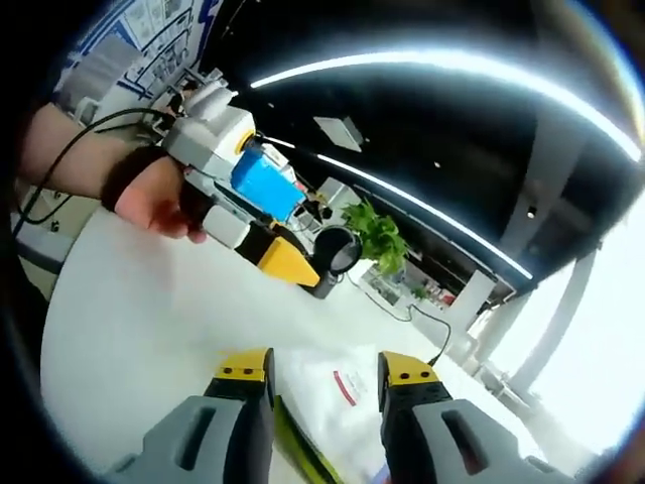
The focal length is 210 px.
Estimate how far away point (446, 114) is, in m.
1.907
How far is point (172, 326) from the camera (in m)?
0.105
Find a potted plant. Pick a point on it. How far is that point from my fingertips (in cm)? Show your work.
Where the fingertips would meet: pixel (353, 336), depth ≈ 12.8 cm
Potted plant: pixel (384, 246), depth ≈ 84.0 cm
Forward = object depth - fingertip depth = 84.0 - 12.8 = 71.2 cm
Right of the fingertips ≈ 18.3 cm
Down from the fingertips ≈ -6.4 cm
Total distance = sqrt(forward^2 + right^2 + down^2) = sqrt(71.2^2 + 18.3^2 + (-6.4)^2) = 73.8 cm
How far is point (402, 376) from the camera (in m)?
0.081
